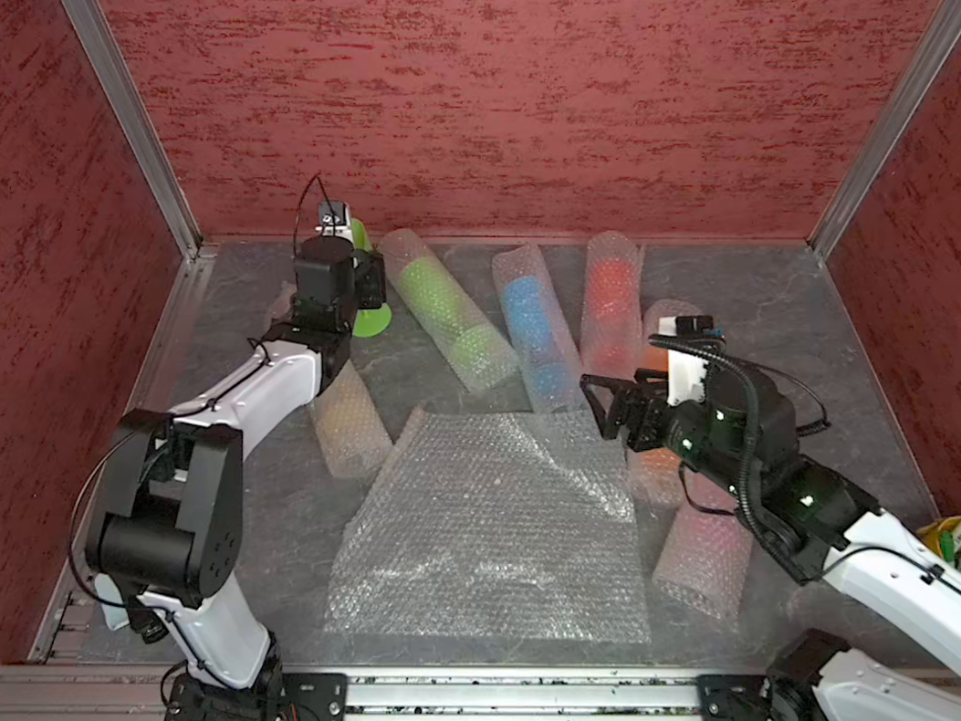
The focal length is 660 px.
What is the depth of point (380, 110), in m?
1.040
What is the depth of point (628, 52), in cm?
96.2
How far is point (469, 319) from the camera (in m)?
1.021
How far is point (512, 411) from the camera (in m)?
0.993
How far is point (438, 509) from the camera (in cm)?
90.6
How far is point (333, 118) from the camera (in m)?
1.054
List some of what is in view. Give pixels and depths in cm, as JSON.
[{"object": "clear bubble wrap sheet", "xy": [466, 508], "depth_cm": 90.6}]
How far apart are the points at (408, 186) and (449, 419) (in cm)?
42.3
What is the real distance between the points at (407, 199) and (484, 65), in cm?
30.0
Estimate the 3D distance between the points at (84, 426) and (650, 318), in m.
0.859
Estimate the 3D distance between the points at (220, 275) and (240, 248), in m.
0.066
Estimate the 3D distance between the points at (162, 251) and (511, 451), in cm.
72.8
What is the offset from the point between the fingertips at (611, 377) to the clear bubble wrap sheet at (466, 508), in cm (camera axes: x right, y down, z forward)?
-17.1, 19.5, 13.7
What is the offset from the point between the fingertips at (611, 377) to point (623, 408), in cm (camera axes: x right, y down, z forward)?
-0.8, 2.1, -9.6
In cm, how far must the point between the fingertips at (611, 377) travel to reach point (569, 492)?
24.0
